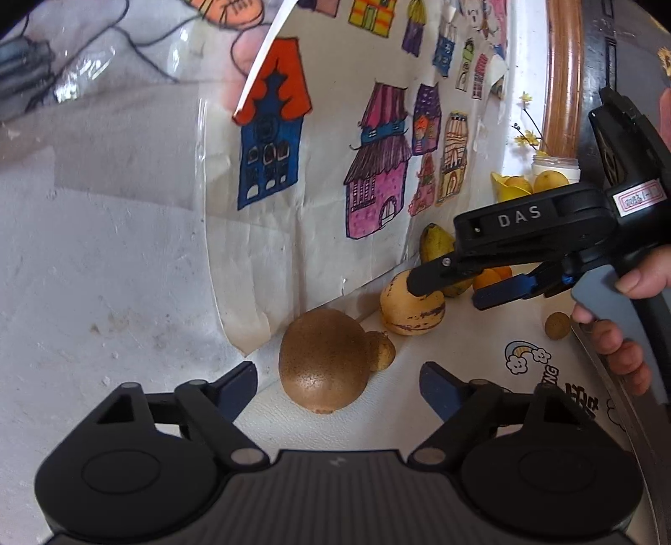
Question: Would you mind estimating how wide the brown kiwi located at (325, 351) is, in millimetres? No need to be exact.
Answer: 55

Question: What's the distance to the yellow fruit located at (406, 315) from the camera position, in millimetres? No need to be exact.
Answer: 225

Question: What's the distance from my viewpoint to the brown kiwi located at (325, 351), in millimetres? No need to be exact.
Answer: 168

